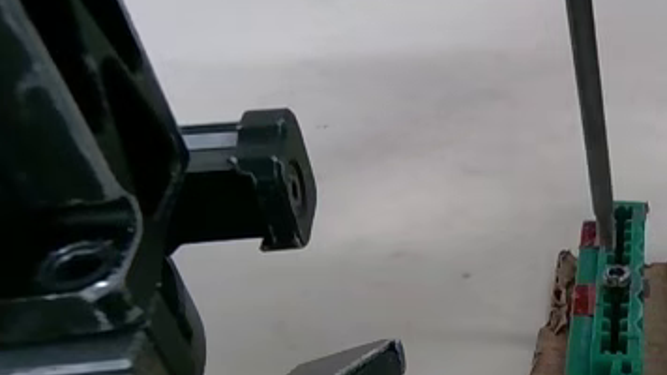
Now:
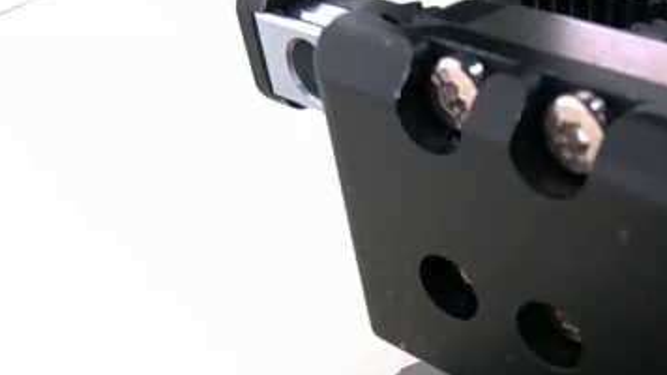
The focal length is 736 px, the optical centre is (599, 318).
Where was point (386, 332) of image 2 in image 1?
out of view
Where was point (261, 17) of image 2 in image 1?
out of view
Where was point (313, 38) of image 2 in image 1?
out of view
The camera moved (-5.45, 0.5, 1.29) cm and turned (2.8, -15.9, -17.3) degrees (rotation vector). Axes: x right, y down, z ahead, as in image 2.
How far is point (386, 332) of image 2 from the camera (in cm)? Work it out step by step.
In image 1: out of view, so can't triangulate
Depth by eye ≈ 6.3 cm
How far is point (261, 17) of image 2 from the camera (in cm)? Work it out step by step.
In image 1: out of view, so can't triangulate
Depth by eye ≈ 6.9 cm
